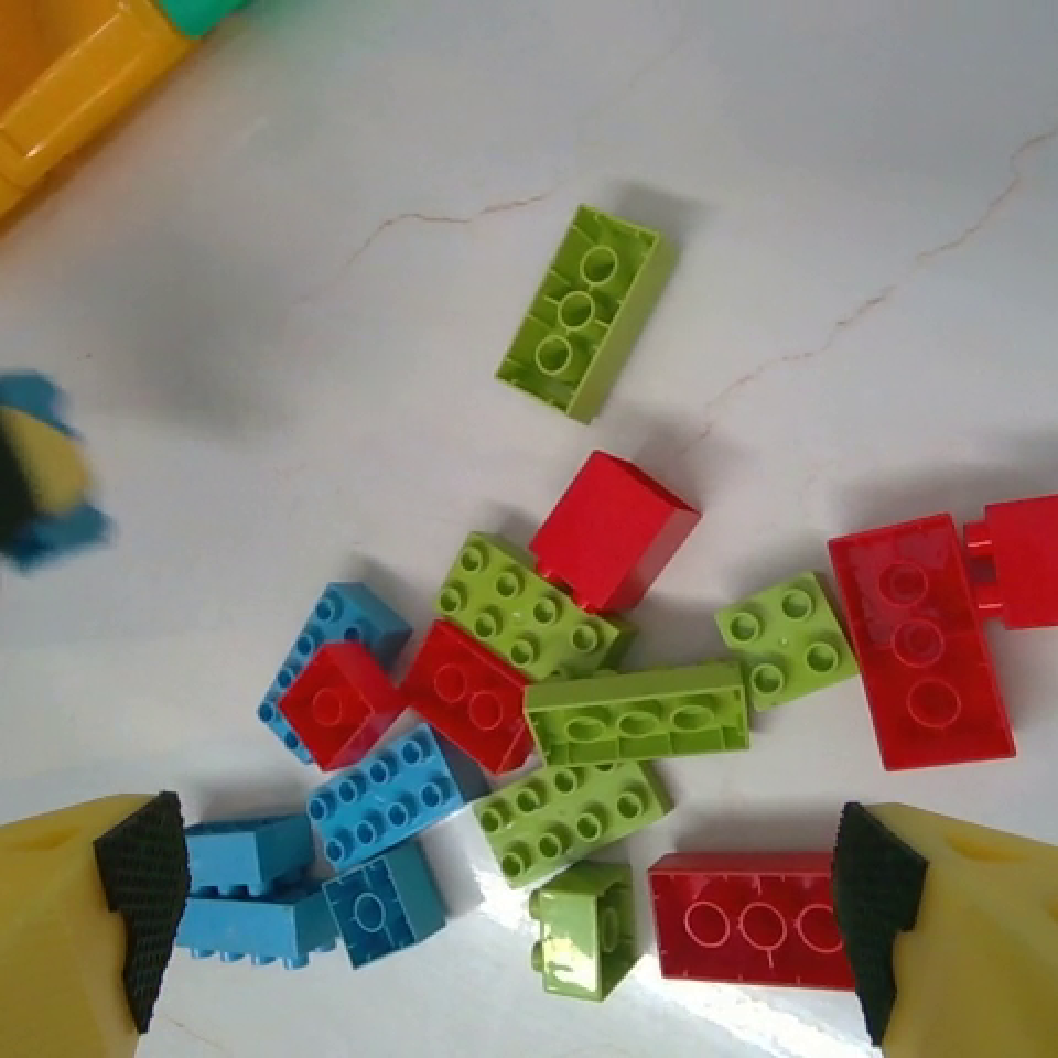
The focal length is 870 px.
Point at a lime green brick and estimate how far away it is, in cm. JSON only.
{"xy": [607, 717], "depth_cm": 26.3}
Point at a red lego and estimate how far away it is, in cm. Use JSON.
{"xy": [739, 915], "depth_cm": 24.7}
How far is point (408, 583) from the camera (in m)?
0.33
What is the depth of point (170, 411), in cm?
39.9
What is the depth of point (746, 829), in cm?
26.7
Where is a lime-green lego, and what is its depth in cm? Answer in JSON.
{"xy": [613, 265], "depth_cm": 28.9}
